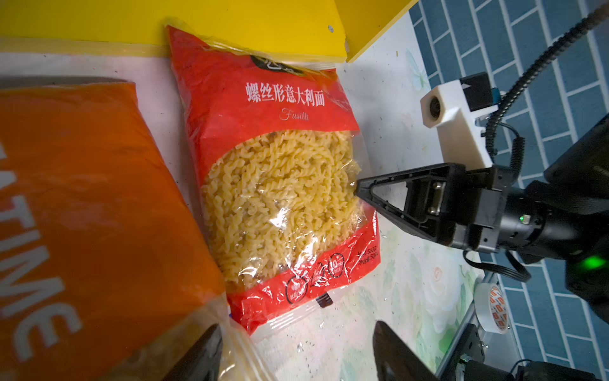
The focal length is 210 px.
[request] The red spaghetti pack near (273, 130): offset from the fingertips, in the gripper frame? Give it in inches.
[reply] 0.6in to the left, 2.5in up, 4.5in forward
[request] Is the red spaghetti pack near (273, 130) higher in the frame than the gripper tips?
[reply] yes
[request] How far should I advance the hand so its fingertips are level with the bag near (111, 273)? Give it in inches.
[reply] 0.2in
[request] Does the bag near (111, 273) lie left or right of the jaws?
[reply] left
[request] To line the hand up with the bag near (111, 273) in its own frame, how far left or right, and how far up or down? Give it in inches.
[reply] 2.9in to the left, 1.1in up
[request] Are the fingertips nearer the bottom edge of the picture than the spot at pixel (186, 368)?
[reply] no
